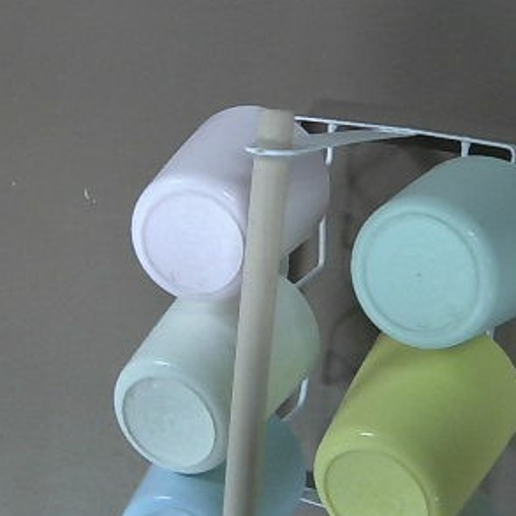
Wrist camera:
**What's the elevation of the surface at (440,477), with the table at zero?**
About 156 millimetres

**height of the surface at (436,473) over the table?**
About 157 millimetres

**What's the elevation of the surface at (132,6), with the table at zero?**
About 0 millimetres

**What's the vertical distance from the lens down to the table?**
About 443 millimetres

